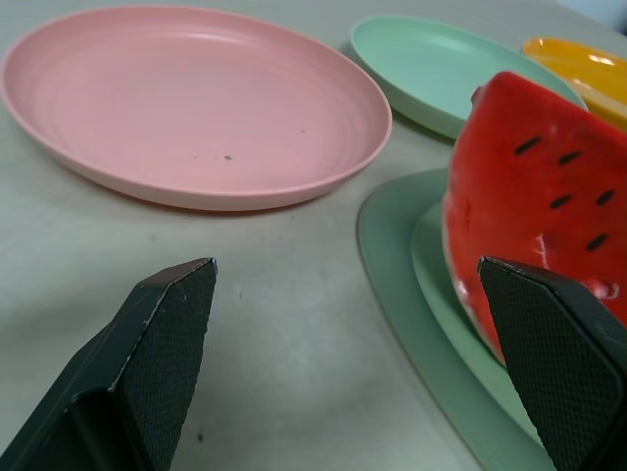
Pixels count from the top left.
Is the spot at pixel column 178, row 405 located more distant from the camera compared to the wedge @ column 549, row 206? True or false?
False

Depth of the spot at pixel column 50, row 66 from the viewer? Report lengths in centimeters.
20.9

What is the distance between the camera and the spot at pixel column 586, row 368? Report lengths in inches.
2.4

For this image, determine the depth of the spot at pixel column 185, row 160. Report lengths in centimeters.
19.0

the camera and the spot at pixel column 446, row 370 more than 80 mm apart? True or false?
True

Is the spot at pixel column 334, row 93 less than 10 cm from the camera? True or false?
False

